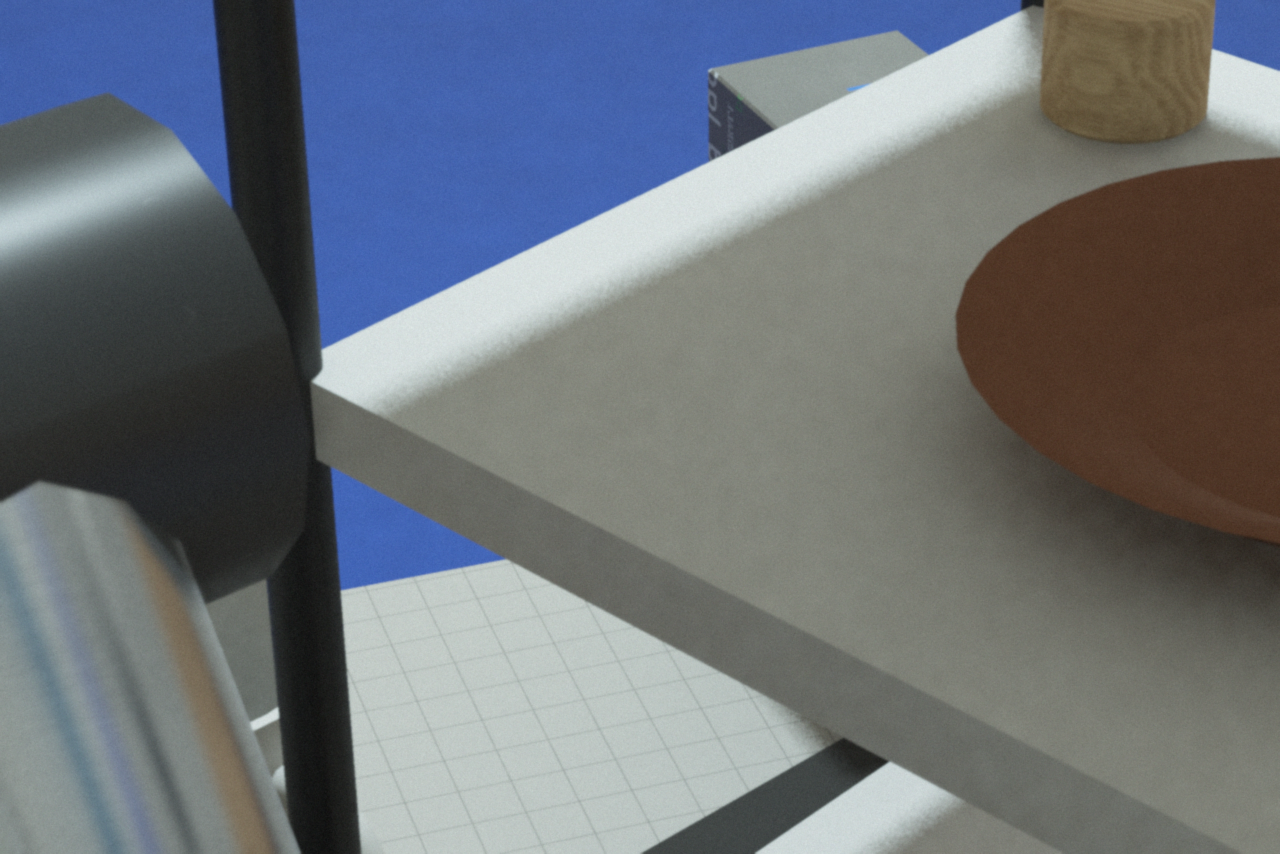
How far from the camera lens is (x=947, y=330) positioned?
643 mm

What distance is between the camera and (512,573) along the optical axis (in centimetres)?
96.4

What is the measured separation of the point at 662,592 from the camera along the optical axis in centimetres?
57.9

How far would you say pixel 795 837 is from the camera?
0.822 meters

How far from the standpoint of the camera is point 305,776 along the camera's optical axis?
26.65 inches

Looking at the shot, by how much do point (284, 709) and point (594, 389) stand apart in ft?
0.330

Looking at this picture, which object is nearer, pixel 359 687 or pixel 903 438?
pixel 903 438

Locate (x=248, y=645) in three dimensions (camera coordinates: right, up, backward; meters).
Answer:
(-0.095, -0.053, -0.807)

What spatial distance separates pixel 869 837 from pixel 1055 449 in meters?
0.274

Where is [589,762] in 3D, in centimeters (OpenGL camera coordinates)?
(-1.3, -9.0, -88.4)

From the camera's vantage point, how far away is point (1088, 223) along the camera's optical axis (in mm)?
643

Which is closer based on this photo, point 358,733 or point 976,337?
point 976,337

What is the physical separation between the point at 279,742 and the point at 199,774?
0.346m

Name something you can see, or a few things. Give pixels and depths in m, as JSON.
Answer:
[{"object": "cylinder", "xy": [1126, 67], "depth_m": 0.702}]

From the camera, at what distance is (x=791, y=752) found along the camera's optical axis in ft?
2.908

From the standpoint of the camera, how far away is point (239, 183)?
0.609 m

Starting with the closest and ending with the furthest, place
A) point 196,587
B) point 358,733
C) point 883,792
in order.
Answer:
point 196,587, point 883,792, point 358,733

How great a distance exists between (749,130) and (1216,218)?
244 millimetres
